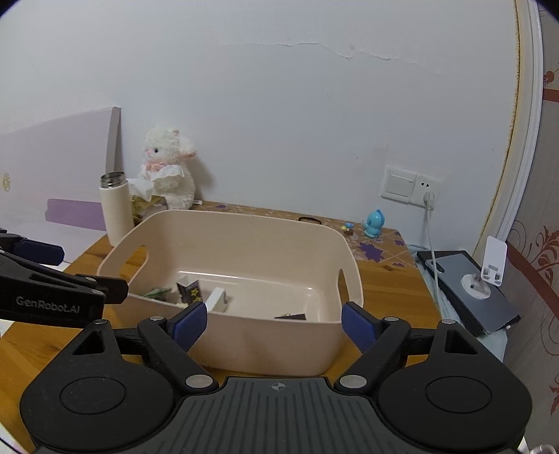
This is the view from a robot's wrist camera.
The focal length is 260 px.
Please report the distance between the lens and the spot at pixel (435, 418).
The spot at pixel (435, 418) sits about 0.039 meters away.
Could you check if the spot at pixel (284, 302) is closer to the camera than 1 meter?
yes
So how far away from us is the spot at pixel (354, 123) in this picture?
Maybe 0.573 meters.
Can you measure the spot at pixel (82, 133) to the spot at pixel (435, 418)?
0.927 meters or so.
